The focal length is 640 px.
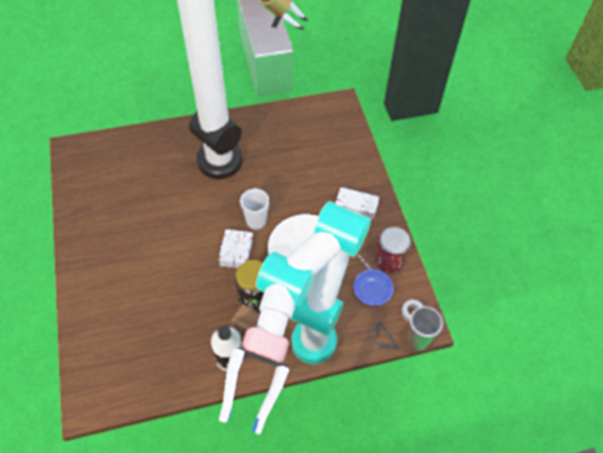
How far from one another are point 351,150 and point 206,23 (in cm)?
63.3

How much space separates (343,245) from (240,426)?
129.2 cm

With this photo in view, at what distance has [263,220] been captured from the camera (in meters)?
1.663

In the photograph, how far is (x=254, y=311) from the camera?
1.528 meters

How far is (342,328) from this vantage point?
1.545 m

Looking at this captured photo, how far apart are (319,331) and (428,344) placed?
1.004 ft

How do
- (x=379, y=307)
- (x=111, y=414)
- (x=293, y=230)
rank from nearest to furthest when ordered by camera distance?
(x=111, y=414) < (x=379, y=307) < (x=293, y=230)

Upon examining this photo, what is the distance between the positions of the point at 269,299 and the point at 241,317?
355 mm

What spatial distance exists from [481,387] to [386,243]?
1083 mm

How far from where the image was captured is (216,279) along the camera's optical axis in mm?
1609

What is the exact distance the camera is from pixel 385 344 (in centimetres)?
151.9

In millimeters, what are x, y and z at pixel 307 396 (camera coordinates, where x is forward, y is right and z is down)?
(2330, 24, 614)

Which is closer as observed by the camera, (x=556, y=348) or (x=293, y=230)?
(x=293, y=230)

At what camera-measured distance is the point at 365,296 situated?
5.200 ft

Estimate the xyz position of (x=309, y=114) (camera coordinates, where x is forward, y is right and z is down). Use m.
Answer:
(1.904, 0.024, -0.335)

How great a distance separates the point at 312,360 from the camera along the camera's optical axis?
1471 mm

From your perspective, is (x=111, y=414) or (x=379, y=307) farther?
(x=379, y=307)

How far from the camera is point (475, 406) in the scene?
2317 millimetres

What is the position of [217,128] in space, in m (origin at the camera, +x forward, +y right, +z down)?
(1.627, -0.213, -0.248)

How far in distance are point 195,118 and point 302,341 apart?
2.075ft

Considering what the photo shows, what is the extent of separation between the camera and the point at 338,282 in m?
1.287

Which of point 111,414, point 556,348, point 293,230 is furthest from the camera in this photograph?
point 556,348
